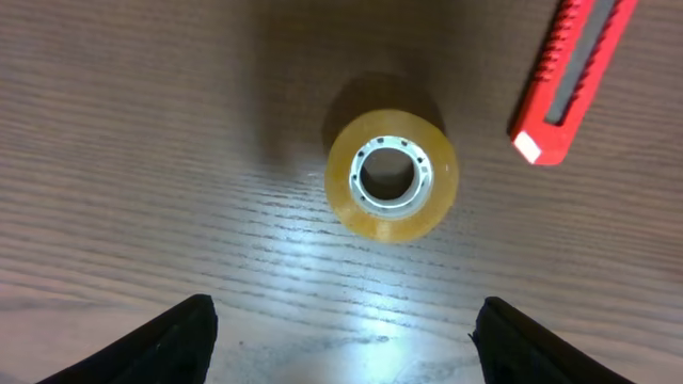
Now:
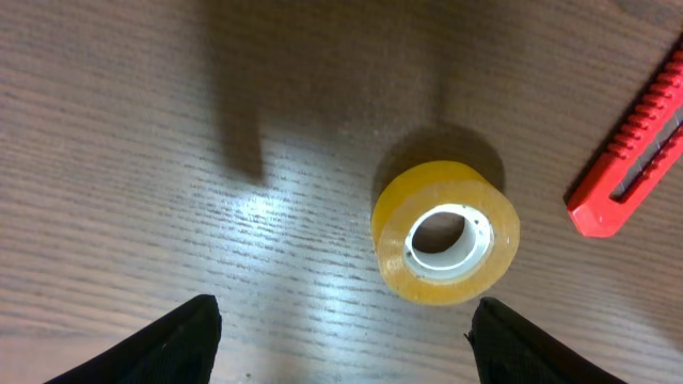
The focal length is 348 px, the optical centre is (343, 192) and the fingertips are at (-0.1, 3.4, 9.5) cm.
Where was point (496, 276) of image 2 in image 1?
[445, 207]
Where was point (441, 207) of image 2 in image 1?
[377, 142]
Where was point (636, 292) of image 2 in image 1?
[616, 229]
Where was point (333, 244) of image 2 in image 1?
[298, 199]
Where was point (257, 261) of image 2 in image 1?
[234, 222]
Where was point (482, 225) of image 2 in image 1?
[424, 161]
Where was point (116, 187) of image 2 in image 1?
[114, 163]
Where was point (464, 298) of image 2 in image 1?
[419, 233]
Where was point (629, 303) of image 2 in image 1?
[612, 242]
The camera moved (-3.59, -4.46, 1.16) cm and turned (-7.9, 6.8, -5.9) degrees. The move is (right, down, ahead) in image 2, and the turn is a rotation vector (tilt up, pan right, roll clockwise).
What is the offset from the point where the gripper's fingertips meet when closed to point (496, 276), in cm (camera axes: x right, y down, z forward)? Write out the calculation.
Same point in image 1: (445, 207)
Lens distortion: small
Without the rotation = (445, 207) rotated by (7.9, -6.8, 5.9) degrees = (402, 167)
Shift in y = 167 - 276 = -109 px
Pixels from centre = 167 - 192 = -25 px
Depth = (focal length * move down - pixels from centre * move ahead) / shift = (348 * (-4.46) - (-25) * 1.16) / (-109) = (-1552.08 - (-29)) / (-109) = -1523.08 / (-109) = 14.0 cm
Right of the camera = (x - centre x) * depth / focal length = (496 - 343) * 14.0 / 348 = 6.2 cm
Down from the camera = (y - centre y) * depth / focal length = (276 - 192) * 14.0 / 348 = 3.4 cm
Offset = (right, down, depth) - fingertips = (6.2, 3.4, 14.0) - (-0.1, 3.4, 9.5) = (6.3, 0.0, 4.5) cm
Between the fingers? no
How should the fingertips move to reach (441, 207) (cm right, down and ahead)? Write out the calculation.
Same point in image 1: (377, 142)
Lens distortion: small
Without the rotation = (377, 142) rotated by (7.9, -6.8, 5.9) degrees = (344, 94)
Shift in y = 94 - 207 = -113 px
Pixels from centre = 94 - 192 = -98 px
Depth = (focal length * move down - pixels from centre * move ahead) / shift = (348 * (-4.46) - (-98) * 1.16) / (-113) = (-1552.08 - (-113.68)) / (-113) = -1438.4 / (-113) = 12.7 cm
Right of the camera = (x - centre x) * depth / focal length = (441 - 343) * 12.7 / 348 = 3.6 cm
Down from the camera = (y - centre y) * depth / focal length = (207 - 192) * 12.7 / 348 = 0.5 cm
Offset = (right, down, depth) - fingertips = (3.6, 0.5, 12.7) - (-0.1, 3.4, 9.5) = (3.7, -2.9, 3.2) cm
Between the fingers? no
